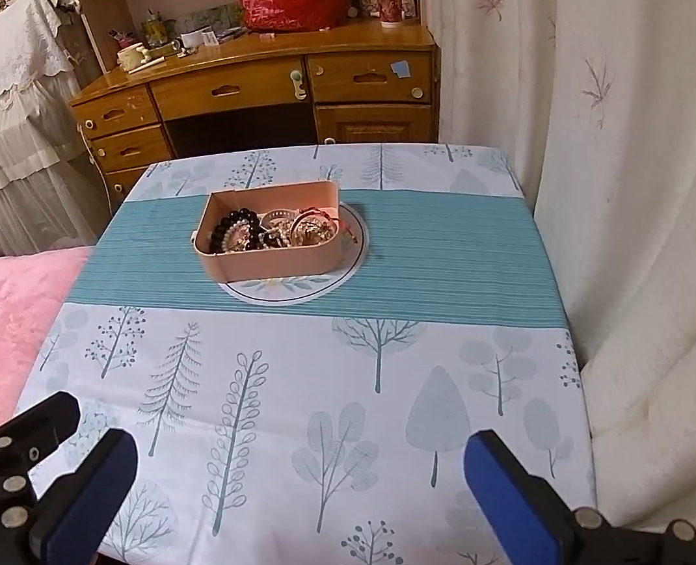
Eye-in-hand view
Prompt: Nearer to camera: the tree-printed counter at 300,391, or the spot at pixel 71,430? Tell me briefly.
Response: Closer: the spot at pixel 71,430

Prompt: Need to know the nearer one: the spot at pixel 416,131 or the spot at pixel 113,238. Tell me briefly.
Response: The spot at pixel 113,238, by the look of it.

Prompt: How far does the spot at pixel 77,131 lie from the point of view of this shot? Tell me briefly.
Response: 119.0cm from the camera.

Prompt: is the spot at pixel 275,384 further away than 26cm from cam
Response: yes

